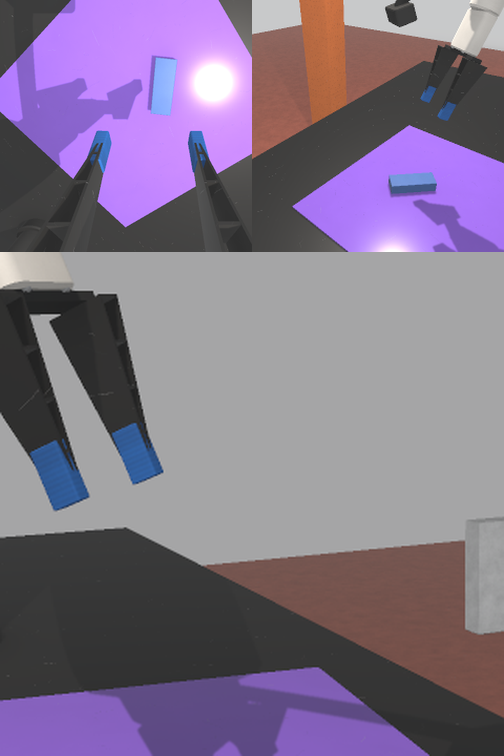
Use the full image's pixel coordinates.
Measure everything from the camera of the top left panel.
sensor-to-block at (163, 86) distance	288 mm
measured distance the point at (44, 100) to the block at (163, 86)	223 mm
the point at (203, 93) camera depth	297 mm
